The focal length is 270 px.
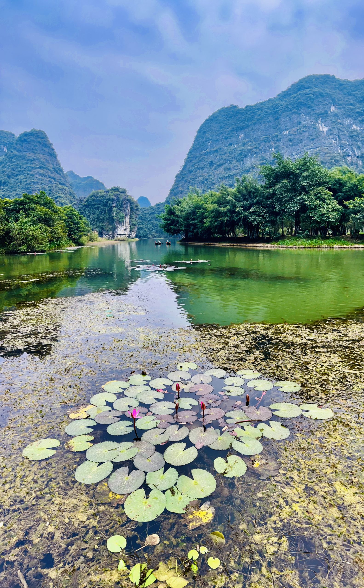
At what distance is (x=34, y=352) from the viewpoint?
196 inches

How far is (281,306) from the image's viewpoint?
769cm

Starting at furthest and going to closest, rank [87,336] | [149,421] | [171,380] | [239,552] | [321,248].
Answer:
[321,248]
[87,336]
[171,380]
[149,421]
[239,552]

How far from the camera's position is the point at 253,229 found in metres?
40.9

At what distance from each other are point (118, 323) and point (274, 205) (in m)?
35.2

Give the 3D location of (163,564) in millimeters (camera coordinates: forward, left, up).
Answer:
(1588, 105, -1574)

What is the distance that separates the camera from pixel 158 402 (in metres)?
3.21

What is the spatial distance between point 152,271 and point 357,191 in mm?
30413

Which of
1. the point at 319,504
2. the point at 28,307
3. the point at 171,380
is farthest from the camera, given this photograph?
the point at 28,307

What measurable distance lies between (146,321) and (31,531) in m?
4.99

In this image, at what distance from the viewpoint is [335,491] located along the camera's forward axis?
6.81ft

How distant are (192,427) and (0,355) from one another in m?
3.96

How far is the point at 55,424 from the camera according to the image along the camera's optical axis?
9.70ft

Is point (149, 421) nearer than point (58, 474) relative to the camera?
No

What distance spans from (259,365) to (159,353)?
1681 millimetres

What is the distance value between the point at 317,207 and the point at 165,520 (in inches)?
1443

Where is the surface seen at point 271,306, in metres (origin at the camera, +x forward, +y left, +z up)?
(7.75, -2.54, -0.35)

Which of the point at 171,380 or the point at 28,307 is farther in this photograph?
the point at 28,307

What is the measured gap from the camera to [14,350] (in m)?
5.09

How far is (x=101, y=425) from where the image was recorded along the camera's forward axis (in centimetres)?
291

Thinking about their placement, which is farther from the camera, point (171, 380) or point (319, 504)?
point (171, 380)

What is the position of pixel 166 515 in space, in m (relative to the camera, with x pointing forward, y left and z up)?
(1.91, 0.11, -1.55)

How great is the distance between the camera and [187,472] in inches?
89.9
